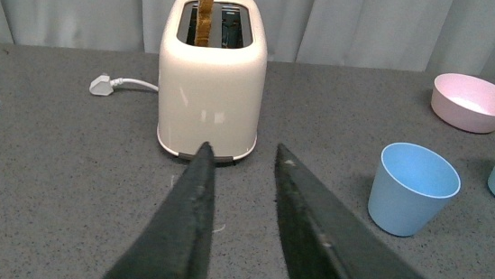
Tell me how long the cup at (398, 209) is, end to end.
close to 0.103 m
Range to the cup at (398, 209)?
0.375 m from the camera.
